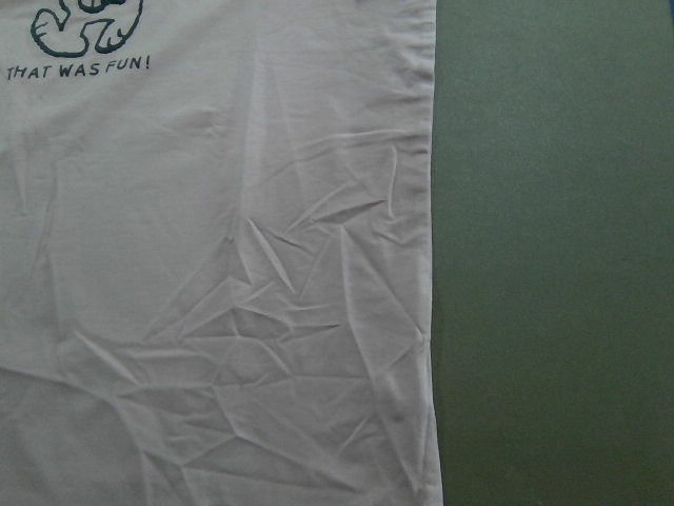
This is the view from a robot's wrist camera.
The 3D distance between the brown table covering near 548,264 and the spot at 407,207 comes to 3.2 in.
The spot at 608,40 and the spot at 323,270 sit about 8.5 in from each other.
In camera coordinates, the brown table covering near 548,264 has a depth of 10.1 in.
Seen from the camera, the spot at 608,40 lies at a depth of 11.4 in.
